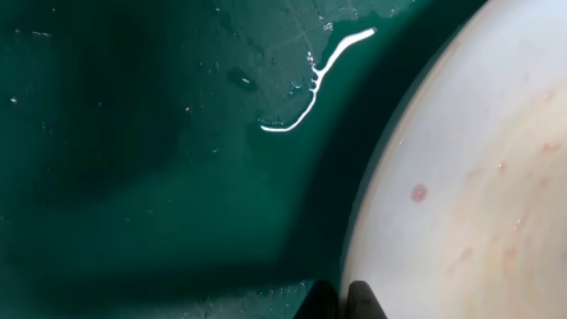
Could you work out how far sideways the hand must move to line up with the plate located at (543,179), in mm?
Approximately 58 mm to the right.
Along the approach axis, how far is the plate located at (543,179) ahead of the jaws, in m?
0.031 m in the pointing direction.
